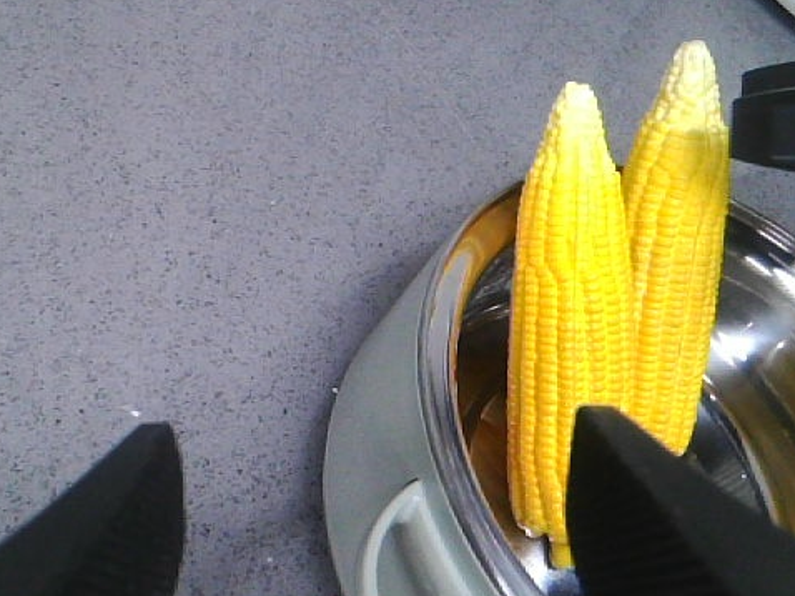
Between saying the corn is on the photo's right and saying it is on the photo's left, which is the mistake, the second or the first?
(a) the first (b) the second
(b) the second
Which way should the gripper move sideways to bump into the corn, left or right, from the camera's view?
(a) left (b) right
(b) right
